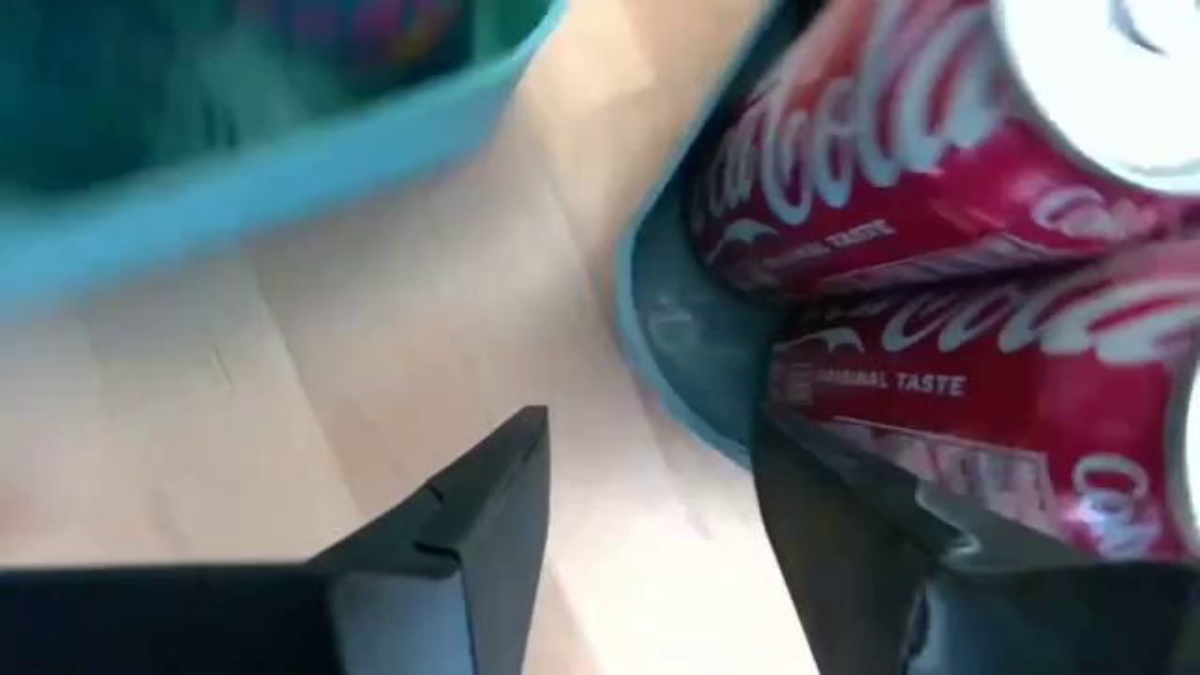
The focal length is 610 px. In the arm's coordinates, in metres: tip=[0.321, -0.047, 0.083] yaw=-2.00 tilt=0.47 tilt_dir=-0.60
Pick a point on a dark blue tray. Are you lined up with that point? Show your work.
Dark blue tray: pixel (660, 357)
Spot straight below the gripper: (605, 422)
Offset right in the image ≈ 0.018 m
Offset up in the image ≈ 0.021 m
Image right, in the arm's axes = (cos(yaw), sin(yaw)) = (cos(-2.00), sin(-2.00)) = (-0.416, -0.909)
Image up, in the arm's axes = (-sin(yaw), cos(yaw)) = (0.909, -0.416)
Move = offset right · image right + offset up · image up = 0.018 · (-0.416, -0.909) + 0.021 · (0.909, -0.416) = (0.012, -0.025) m
New position = tip + move = (0.321, -0.047) + (0.012, -0.025) = (0.333, -0.072) m
Distance to move = √(0.012² + (-0.025)²) = 0.028 m
Lined up (within 0.02 m)? 0.028 ≥ 0.02, so no
